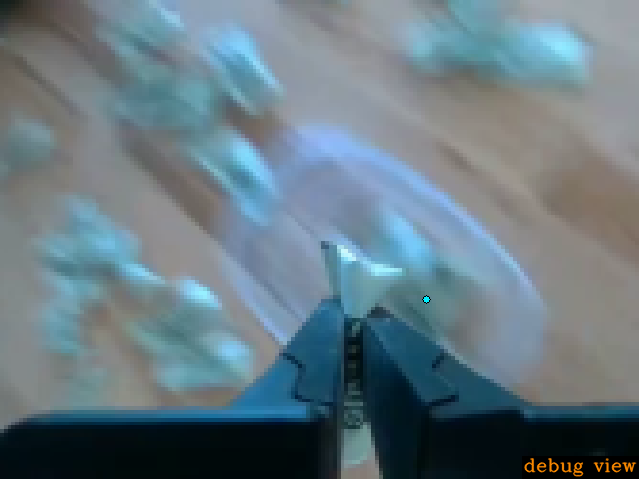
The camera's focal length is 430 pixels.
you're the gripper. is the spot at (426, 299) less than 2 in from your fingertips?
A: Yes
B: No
B
